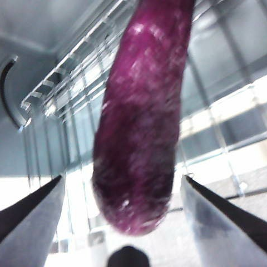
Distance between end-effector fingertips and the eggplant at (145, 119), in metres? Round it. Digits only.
0.04

